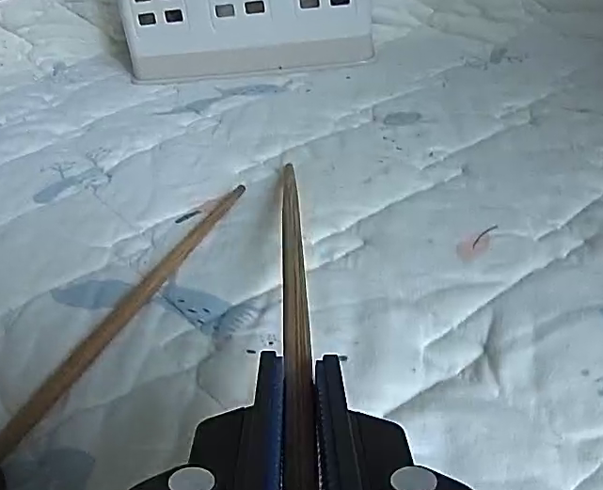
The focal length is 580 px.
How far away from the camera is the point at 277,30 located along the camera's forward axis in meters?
0.40

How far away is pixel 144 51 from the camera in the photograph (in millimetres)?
421

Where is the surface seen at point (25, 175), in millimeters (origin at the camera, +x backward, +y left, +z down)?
(-332, 172, -43)

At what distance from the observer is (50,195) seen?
0.31 metres

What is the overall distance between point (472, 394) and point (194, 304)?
0.370 ft

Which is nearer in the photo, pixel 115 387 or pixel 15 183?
pixel 115 387

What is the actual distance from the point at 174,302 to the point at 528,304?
0.456 feet

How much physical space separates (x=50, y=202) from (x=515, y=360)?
25.1 centimetres

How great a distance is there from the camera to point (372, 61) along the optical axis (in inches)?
16.60

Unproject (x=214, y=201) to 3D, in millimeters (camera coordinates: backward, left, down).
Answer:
(-285, 43, -21)

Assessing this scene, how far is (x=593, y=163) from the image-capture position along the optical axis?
0.920 ft

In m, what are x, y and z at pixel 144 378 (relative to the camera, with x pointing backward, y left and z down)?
(-0.200, 0.056, 0.048)

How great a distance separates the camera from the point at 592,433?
159 mm

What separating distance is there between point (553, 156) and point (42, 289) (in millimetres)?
266

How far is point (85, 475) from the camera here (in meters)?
0.17

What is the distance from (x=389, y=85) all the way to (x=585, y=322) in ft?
0.77

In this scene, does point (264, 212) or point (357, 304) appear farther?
point (264, 212)

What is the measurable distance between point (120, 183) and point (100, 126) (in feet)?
0.30

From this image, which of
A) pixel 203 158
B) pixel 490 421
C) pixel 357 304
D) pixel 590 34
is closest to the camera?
pixel 490 421

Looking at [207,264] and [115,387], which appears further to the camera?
[207,264]

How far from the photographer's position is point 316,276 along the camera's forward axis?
9.21 inches

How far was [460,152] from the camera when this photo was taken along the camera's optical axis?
0.986 ft

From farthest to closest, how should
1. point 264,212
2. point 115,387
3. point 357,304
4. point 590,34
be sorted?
point 590,34
point 264,212
point 357,304
point 115,387
